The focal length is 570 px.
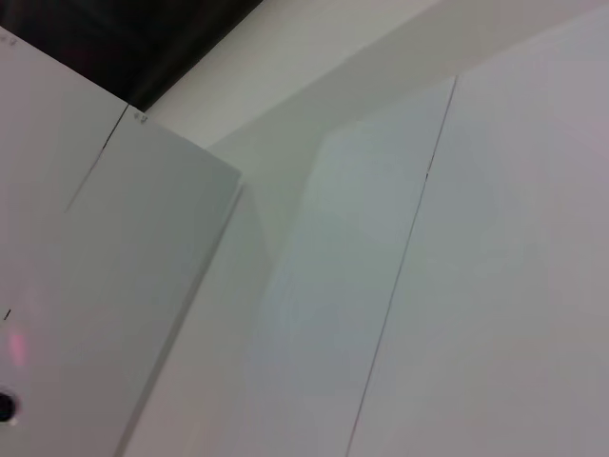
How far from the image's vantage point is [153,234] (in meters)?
1.444

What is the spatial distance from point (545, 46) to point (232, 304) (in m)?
0.783

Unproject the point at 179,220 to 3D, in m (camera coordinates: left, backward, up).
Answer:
(0.337, -1.480, 0.027)

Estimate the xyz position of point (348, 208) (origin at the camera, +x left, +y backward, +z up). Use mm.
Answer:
(-68, -1017, 41)

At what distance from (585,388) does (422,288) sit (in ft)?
0.868

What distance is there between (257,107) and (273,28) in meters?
0.456

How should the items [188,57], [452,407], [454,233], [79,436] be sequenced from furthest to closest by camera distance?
[188,57]
[79,436]
[454,233]
[452,407]

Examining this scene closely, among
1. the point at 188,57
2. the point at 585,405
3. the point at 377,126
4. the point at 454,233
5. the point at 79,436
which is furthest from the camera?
the point at 188,57

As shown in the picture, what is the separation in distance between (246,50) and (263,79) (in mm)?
395

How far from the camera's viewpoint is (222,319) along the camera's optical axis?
125.0 centimetres

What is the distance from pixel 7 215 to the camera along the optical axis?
1304 millimetres

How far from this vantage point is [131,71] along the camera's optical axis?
10.822 feet

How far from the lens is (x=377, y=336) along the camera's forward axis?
800 millimetres

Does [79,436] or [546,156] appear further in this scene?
[79,436]

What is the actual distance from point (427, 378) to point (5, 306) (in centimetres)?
99.0

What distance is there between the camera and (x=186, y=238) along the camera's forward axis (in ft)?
4.855

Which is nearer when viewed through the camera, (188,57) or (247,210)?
(247,210)

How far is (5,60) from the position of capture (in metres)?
1.367

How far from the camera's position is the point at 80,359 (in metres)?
1.315

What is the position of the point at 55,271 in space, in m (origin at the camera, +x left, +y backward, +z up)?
(0.582, -1.326, -0.093)

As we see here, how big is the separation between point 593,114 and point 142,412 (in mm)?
1122

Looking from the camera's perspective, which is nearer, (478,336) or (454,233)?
(478,336)

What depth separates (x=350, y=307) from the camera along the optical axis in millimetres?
876
